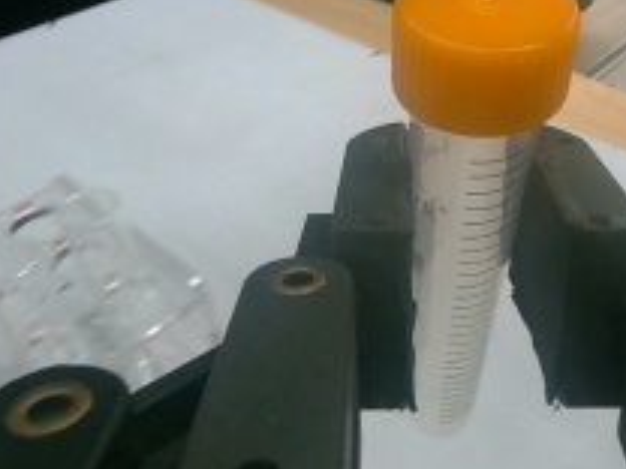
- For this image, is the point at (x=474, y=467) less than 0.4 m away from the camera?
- yes
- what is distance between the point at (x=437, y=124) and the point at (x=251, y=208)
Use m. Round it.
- 0.27 m
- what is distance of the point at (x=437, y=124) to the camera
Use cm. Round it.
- 7 cm
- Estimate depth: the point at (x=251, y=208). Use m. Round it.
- 0.33 m
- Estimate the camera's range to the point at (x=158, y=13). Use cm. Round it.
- 50 cm
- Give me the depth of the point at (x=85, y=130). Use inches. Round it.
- 15 in
